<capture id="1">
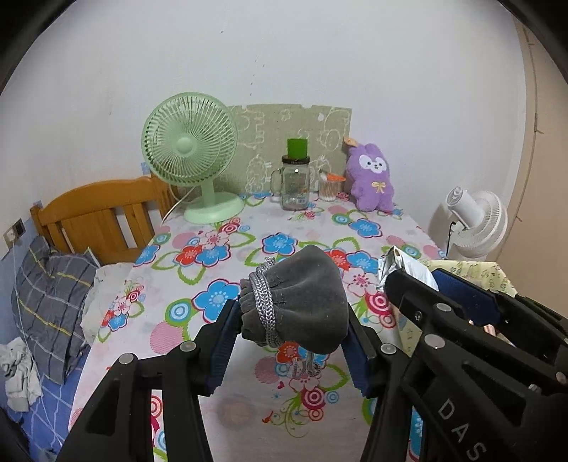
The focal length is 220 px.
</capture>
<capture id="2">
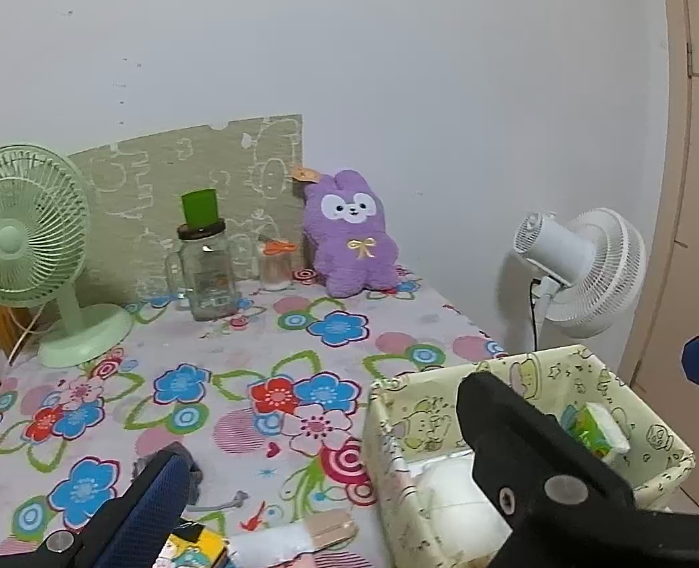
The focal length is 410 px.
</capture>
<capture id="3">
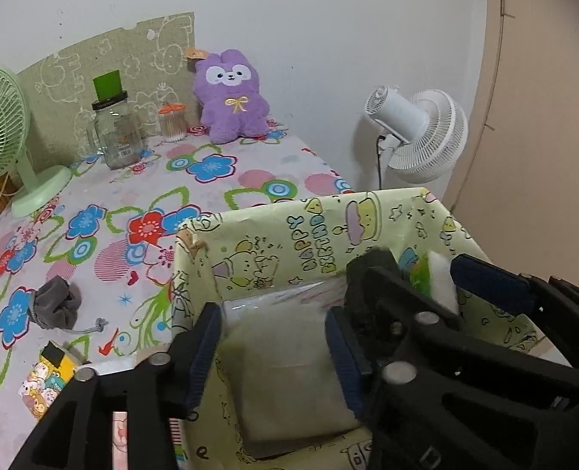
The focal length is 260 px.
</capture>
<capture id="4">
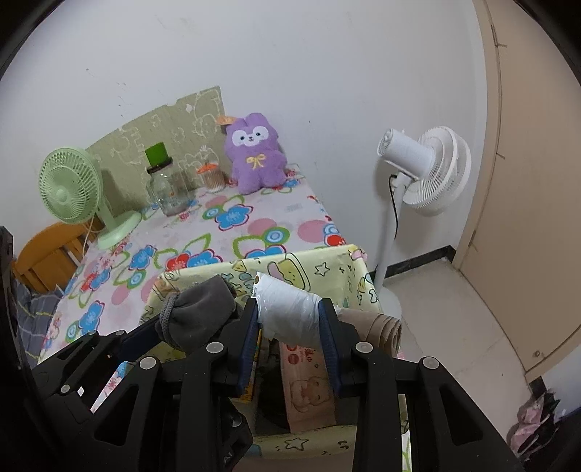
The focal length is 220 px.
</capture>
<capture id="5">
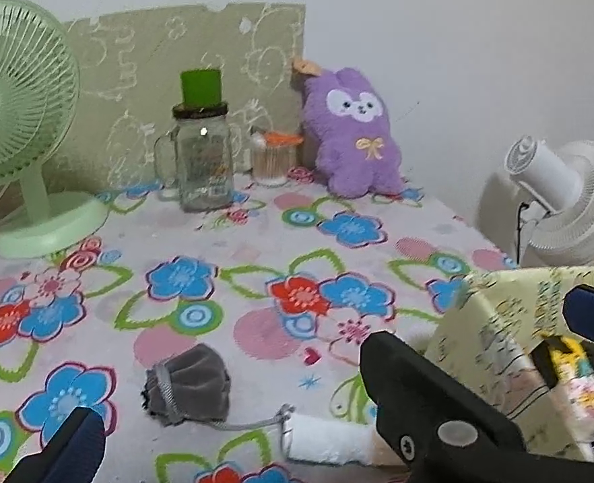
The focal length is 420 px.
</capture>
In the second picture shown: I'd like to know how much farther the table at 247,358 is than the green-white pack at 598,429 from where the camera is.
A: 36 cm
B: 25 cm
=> B: 25 cm
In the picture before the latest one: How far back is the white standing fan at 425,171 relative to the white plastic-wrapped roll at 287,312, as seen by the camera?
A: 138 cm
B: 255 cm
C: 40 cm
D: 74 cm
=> C: 40 cm
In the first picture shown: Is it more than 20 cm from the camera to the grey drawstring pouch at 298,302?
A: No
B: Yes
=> A: No
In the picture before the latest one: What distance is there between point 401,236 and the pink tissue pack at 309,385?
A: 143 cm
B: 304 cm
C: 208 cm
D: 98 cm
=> D: 98 cm
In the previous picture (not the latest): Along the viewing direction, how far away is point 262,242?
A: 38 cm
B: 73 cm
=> A: 38 cm
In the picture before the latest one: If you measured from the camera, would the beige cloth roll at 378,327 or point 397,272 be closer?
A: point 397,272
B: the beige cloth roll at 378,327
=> B: the beige cloth roll at 378,327
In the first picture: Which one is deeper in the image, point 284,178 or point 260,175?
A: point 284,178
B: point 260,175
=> B: point 260,175
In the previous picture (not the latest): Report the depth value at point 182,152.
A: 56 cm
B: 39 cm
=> A: 56 cm
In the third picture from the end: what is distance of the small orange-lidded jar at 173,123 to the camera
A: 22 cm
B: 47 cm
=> B: 47 cm
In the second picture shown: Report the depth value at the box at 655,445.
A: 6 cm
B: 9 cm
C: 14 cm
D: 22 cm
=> D: 22 cm
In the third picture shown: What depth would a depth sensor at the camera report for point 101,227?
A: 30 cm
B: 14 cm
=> A: 30 cm
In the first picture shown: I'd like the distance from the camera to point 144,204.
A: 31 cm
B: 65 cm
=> B: 65 cm
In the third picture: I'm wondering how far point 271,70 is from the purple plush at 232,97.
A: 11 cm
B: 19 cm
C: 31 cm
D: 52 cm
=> B: 19 cm
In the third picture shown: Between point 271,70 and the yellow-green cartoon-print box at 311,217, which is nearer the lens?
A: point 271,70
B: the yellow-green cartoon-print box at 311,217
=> B: the yellow-green cartoon-print box at 311,217
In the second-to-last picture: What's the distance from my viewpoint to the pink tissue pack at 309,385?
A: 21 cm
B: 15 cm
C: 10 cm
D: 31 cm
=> B: 15 cm
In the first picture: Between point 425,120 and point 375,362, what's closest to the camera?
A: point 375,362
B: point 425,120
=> A: point 375,362
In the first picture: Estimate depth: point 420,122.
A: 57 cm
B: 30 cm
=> A: 57 cm
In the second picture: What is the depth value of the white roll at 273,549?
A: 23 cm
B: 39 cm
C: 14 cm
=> A: 23 cm
